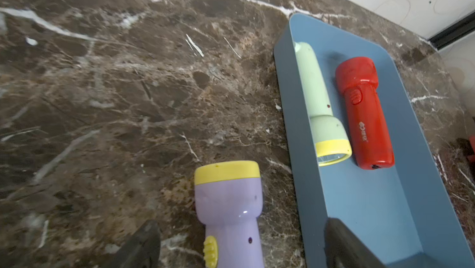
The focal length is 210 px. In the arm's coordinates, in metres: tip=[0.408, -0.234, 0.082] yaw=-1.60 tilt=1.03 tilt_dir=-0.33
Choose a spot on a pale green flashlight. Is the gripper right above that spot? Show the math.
Pale green flashlight: pixel (332, 144)
Where the gripper would land: (210, 231)
Offset right in the picture: about 0.095 m
Offset up in the picture: about 0.060 m
Picture right, in the arm's axes = (cos(yaw), sin(yaw)) = (cos(-1.60), sin(-1.60)) = (-0.029, -1.000)
Picture up, in the arm's axes = (-sin(yaw), cos(yaw)) = (1.000, -0.029)
Move = offset right * picture right + offset up * picture up = 0.095 * (-0.029, -1.000) + 0.060 * (1.000, -0.029) = (0.057, -0.097) m
Target = tip + move = (0.408, -0.234) + (0.057, -0.097) = (0.465, -0.331) m
Length of the move = sqrt(0.057^2 + (-0.097)^2) = 0.113 m
Lined up (within 0.02 m)? 0.113 >= 0.02, so no
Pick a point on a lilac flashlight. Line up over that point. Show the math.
Lilac flashlight: pixel (228, 182)
Where the gripper would land: (210, 231)
Offset right in the picture: about 0.004 m
Offset up in the picture: about 0.024 m
Picture right, in the arm's axes = (cos(yaw), sin(yaw)) = (cos(-1.60), sin(-1.60)) = (-0.029, -1.000)
Picture up, in the arm's axes = (-sin(yaw), cos(yaw)) = (1.000, -0.029)
Move = offset right * picture right + offset up * picture up = 0.004 * (-0.029, -1.000) + 0.024 * (1.000, -0.029) = (0.024, -0.005) m
Target = tip + move = (0.408, -0.234) + (0.024, -0.005) = (0.432, -0.239) m
Length of the move = sqrt(0.024^2 + (-0.005)^2) = 0.025 m
Lined up to begin with (within 0.02 m)? 0.025 >= 0.02, so no
